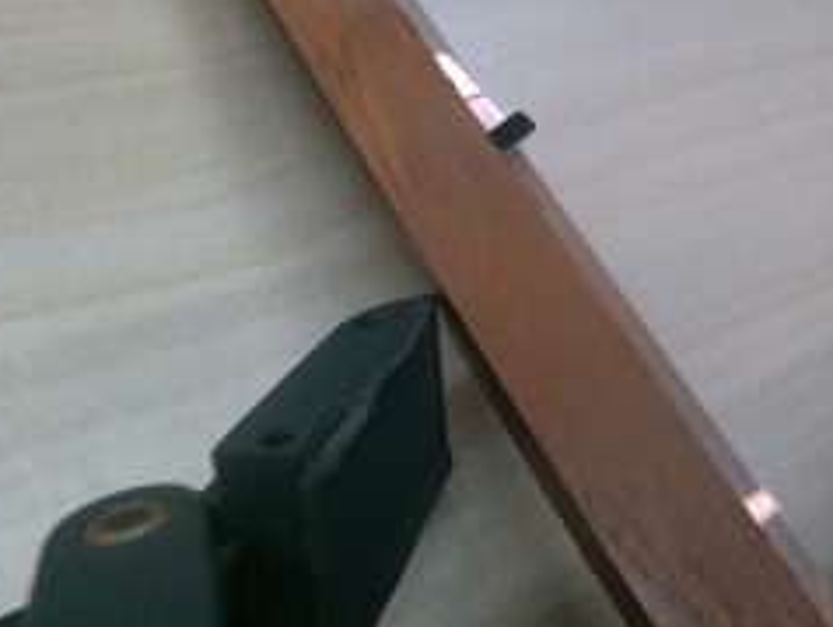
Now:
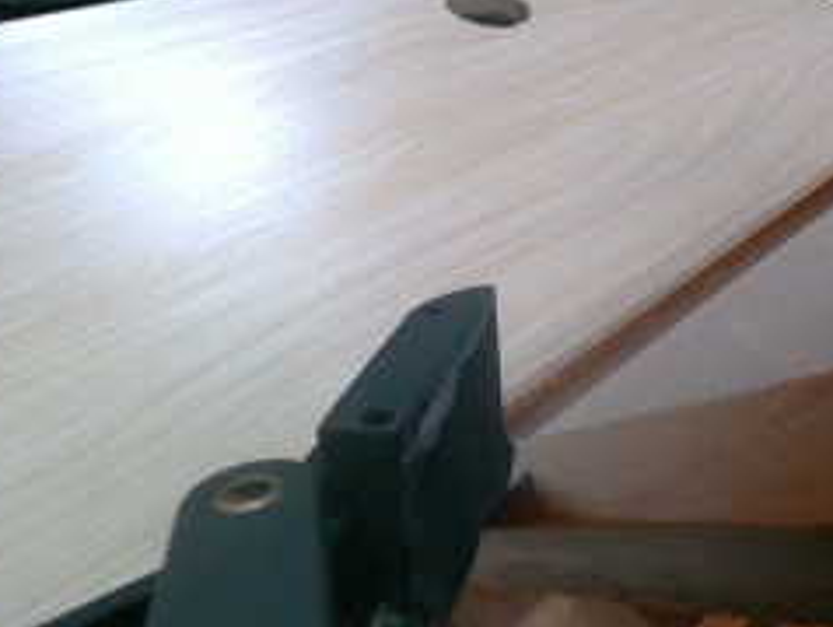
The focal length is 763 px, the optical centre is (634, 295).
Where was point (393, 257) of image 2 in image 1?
[762, 55]
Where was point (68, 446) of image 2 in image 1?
[257, 229]
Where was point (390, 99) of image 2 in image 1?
out of view
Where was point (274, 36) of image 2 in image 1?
out of view
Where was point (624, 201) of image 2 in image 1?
out of view
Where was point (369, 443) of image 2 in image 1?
on the gripper
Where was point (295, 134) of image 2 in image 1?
out of view
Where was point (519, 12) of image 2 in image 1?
out of view
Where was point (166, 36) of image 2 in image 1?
out of view
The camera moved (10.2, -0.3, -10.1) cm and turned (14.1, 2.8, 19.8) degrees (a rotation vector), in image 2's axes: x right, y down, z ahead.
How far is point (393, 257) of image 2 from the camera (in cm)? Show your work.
Same point in image 1: (762, 55)
Lens distortion: small
Corrected for the turn = (762, 55) rotated by (-14.1, -2.8, -19.8) degrees = (666, 226)
Shift in x = 666 - 393 = 273 px
Pixels from centre = 666 - 634 = 32 px
Depth = (focal length × move right - pixels from centre × move ahead) / shift = (763 × 10.2 - 32 × (-10.1)) / 273 = (7782.6 - (-323.2)) / 273 = 8105.8 / 273 = 29.7 cm
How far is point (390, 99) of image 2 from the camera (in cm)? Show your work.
Same point in image 1: out of view, so can't triangulate
Depth by eye ≈ 36.5 cm
